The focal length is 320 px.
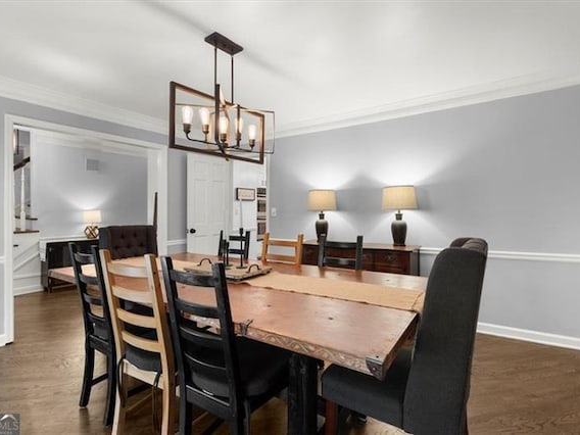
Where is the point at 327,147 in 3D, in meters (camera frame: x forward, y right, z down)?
(4.26, 0.49, -0.92)

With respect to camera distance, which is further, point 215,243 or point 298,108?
point 215,243

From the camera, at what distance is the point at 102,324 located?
6.09ft

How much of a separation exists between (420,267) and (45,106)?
4337mm

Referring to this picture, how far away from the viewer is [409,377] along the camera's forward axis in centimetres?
119

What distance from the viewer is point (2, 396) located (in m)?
2.08

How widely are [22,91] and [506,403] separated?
186 inches

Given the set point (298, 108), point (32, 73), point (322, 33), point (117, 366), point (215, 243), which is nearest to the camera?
point (117, 366)

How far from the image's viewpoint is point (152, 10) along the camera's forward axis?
1.96 metres

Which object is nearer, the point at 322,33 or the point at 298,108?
the point at 322,33

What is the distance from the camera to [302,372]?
4.34 ft

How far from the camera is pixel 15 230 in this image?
15.5 feet

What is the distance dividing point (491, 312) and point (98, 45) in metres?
4.19

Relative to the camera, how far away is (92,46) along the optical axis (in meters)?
2.35

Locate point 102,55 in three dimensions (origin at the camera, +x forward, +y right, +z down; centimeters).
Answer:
(250, -148, -127)

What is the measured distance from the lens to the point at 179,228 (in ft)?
15.1

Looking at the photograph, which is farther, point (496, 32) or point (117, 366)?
point (496, 32)

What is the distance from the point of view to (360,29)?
2183mm

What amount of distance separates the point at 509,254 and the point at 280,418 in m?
2.67

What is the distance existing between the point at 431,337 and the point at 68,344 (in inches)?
124

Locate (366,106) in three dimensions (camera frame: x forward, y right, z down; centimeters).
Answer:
(381, 89, -130)

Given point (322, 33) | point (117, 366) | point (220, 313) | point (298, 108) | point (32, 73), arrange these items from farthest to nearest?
point (298, 108)
point (32, 73)
point (322, 33)
point (117, 366)
point (220, 313)

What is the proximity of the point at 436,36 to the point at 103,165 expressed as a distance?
5446mm
